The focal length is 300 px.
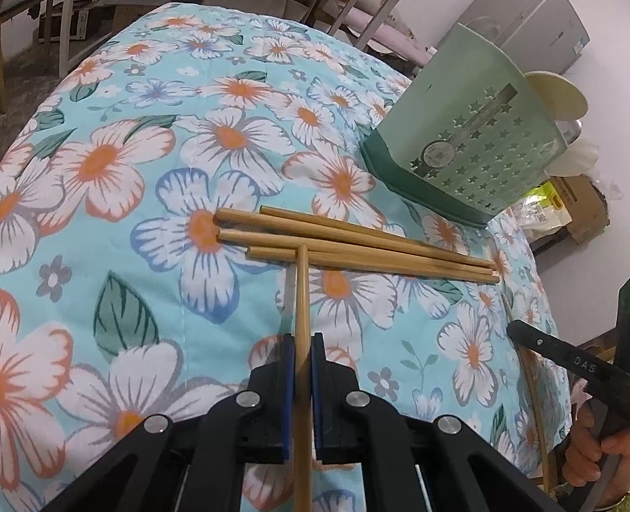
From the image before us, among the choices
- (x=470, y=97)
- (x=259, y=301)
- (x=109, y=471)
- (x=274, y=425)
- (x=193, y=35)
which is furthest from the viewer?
(x=193, y=35)

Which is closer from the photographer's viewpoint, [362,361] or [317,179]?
[362,361]

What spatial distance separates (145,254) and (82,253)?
0.03 meters

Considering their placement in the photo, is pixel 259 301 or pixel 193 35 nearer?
pixel 259 301

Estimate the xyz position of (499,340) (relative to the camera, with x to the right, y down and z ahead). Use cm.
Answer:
(15.3, 6.7, 20.2)

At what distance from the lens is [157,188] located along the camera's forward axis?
0.375 feet

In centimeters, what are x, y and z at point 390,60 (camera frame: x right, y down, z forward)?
(51.3, -131.5, 162.0)

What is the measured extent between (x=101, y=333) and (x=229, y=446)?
0.210 ft

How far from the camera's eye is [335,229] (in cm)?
15.4

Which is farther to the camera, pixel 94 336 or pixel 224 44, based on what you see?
pixel 224 44

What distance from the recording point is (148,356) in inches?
3.37

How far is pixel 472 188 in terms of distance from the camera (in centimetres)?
23.0

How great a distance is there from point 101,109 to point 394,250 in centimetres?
20.3

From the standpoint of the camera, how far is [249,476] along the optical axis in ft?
0.27

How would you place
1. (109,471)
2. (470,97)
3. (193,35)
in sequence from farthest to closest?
(193,35)
(470,97)
(109,471)

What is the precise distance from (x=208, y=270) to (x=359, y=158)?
155mm

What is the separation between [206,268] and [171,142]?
0.07 m

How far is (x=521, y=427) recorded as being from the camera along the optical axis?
16.7cm

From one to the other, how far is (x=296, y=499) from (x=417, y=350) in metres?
0.10

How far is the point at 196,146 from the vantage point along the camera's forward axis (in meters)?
0.13

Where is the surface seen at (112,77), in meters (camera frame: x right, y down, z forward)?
(-0.145, -0.133, 0.147)

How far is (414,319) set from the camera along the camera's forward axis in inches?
6.27

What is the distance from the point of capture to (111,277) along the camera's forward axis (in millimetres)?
90
